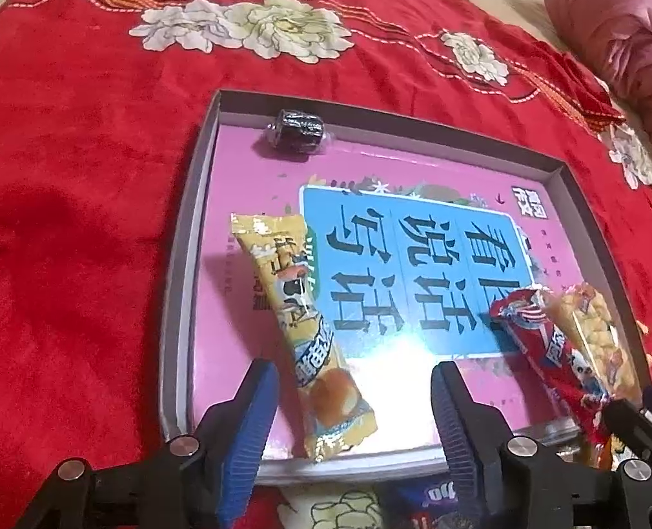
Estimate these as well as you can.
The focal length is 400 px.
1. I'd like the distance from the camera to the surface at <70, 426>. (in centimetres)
Approximately 14.3 centimetres.
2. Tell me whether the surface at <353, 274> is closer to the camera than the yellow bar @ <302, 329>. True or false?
False.
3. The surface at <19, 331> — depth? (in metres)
Approximately 0.157 metres.
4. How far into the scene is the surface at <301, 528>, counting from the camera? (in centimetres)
Approximately 14.7 centimetres.
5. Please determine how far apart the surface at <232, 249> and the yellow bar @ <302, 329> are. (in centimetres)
Approximately 7.2 centimetres.
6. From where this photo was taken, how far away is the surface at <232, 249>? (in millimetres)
Approximately 212 millimetres.
